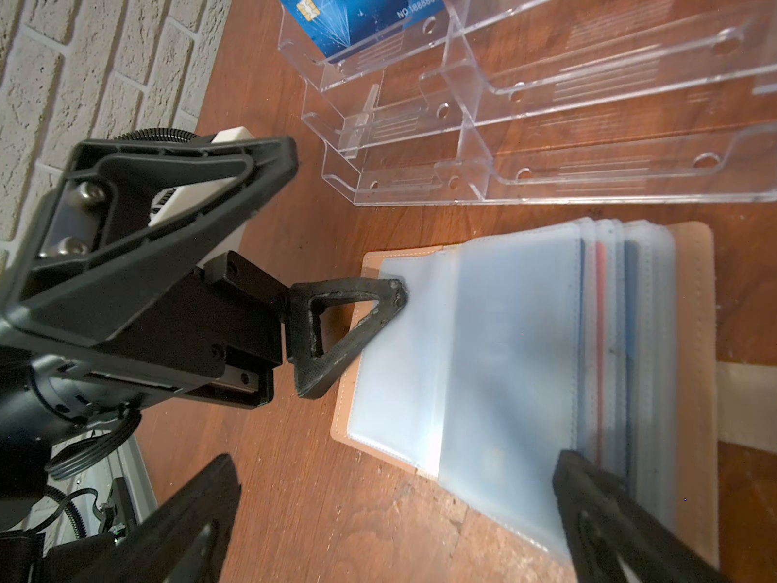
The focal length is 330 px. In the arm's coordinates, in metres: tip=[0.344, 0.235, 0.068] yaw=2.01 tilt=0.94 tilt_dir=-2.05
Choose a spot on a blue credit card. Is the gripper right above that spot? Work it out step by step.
Blue credit card: at (338, 23)
Spot straight below the gripper: (458, 452)
Offset right in the image ≈ -0.039 m
Offset up in the image ≈ 0.182 m
Image right, in the arm's axes = (cos(yaw), sin(yaw)) = (cos(2.01), sin(2.01)) = (-0.425, 0.905)
Image up, in the arm's axes = (-sin(yaw), cos(yaw)) = (-0.905, -0.425)
Move = offset right × image right + offset up × image up = -0.039 × (-0.425, 0.905) + 0.182 × (-0.905, -0.425) = (-0.148, -0.113) m
Target = tip + move = (0.344, 0.235) + (-0.148, -0.113) = (0.196, 0.122) m
Distance to move = √((-0.148)² + (-0.113)²) = 0.186 m
Lined up (within 0.02 m)? 0.186 ≥ 0.02, so no
